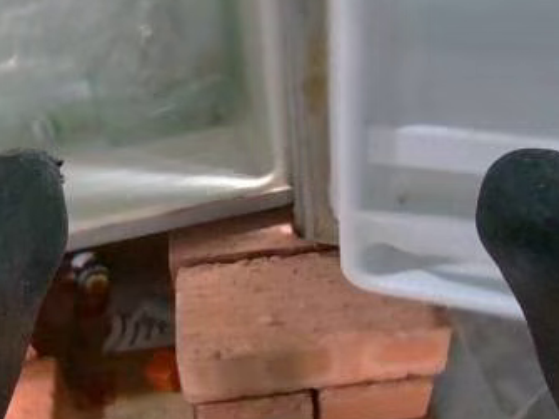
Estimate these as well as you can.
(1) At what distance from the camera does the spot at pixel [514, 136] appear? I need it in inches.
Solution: 13.3 inches
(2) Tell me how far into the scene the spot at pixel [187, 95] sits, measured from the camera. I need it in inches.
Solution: 22.8 inches
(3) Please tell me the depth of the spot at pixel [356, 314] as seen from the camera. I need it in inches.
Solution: 21.0 inches
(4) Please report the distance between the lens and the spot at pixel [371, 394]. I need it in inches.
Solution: 21.8 inches
